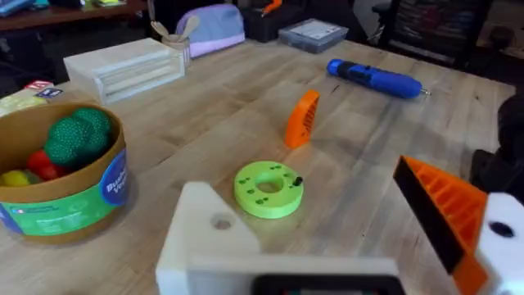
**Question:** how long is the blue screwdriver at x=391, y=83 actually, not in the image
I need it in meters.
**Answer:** Approx. 0.235 meters.

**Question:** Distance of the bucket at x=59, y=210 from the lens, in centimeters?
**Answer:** Approx. 27.0 centimeters.

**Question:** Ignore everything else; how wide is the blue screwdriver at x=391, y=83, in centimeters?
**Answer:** Approx. 4.4 centimeters.

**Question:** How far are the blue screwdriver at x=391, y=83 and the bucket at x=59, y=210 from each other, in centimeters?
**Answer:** Approx. 61.8 centimeters.

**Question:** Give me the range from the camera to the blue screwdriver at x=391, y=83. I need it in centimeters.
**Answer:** Approx. 63.1 centimeters.

